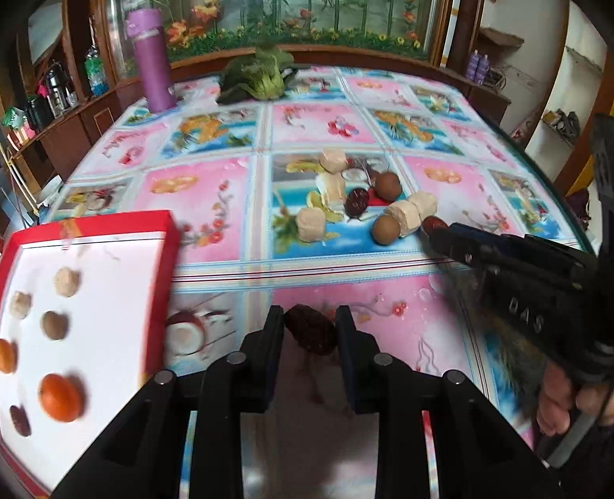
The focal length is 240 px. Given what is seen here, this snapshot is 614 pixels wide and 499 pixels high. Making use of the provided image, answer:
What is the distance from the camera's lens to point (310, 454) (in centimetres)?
9.4

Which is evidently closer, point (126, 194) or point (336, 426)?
point (336, 426)

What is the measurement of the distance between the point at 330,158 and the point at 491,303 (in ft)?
0.591

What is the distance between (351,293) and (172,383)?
0.117 m

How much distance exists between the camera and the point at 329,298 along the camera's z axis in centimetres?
15.0

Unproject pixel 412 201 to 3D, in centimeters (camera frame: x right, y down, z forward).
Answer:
(8.1, -3.7, 17.3)

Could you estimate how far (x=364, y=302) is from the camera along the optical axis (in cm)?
14.9

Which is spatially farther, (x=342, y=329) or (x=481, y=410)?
(x=342, y=329)

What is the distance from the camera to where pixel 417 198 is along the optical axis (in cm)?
17.4

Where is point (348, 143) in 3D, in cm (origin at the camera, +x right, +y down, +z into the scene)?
(4.7, -12.1, 25.6)

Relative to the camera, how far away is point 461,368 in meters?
0.120

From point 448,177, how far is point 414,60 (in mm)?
1265

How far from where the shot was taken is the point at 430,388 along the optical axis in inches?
2.57

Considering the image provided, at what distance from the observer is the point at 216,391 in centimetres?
6.0

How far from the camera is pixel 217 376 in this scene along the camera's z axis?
0.067 meters

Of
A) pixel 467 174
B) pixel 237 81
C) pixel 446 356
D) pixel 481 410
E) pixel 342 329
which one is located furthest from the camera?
pixel 237 81

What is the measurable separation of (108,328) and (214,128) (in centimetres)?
26.7

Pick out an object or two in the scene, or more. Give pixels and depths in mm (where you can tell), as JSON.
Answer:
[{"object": "red tray", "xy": [169, 245], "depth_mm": 147}, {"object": "purple bottle", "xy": [150, 59]}, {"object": "greens", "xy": [259, 77], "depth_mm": 292}, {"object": "tabletop", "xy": [216, 198], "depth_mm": 199}]
